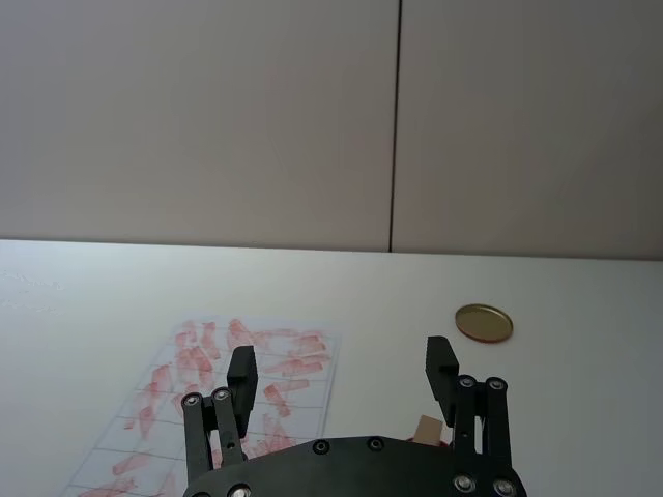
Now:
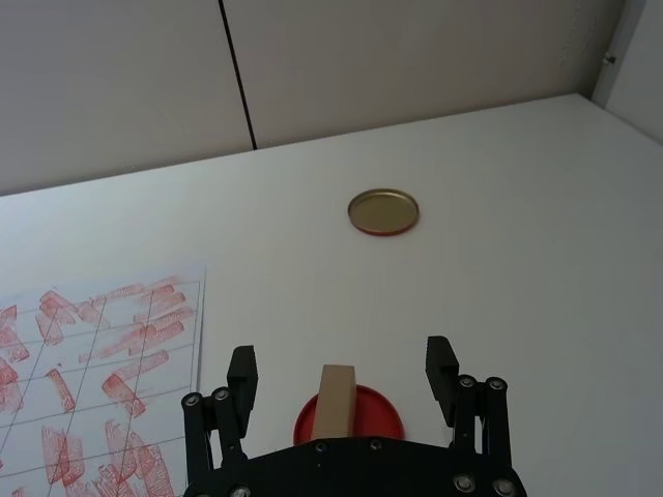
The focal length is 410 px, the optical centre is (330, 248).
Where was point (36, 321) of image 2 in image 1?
[226, 336]
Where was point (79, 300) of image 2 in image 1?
[254, 330]
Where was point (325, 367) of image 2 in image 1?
[422, 417]
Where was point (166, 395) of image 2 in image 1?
[304, 408]
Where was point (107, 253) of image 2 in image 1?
[275, 303]
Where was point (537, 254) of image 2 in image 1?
[609, 388]
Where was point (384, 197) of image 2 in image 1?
[486, 312]
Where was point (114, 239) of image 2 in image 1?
[281, 294]
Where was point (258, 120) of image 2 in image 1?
[397, 231]
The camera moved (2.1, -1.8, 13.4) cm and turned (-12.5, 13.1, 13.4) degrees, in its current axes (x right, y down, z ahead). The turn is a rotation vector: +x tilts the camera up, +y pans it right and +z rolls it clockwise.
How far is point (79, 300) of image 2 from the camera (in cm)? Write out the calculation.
Match in image 1: (254, 330)
Lens distortion: small
With the camera's turn undone = (254, 330) rotated by (12.5, -13.1, -13.4) degrees = (167, 270)
Shift in x = 167 − 79 = 88 px
Pixels from centre = 167 − 330 = -163 px
Depth = (focal length × move right − pixels from centre × move ahead) / shift = (410 × 2.1 − (-163) × 13.4) / 88 = (861 − (-2184.2)) / 88 = 3045.2 / 88 = 34.6 cm
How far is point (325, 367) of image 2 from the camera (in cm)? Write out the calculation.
Match in image 1: (422, 417)
Lens distortion: small
With the camera's turn undone = (422, 417) rotated by (12.5, -13.1, -13.4) degrees = (348, 304)
Shift in y = 304 − 367 = -63 px
Pixels from centre = 304 − 248 = 56 px
Depth = (focal length × move down − pixels from centre × move ahead) / shift = (410 × (-1.8) − 56 × 13.4) / (-63) = (-738 − 750.4) / (-63) = -1488.4 / (-63) = 23.6 cm
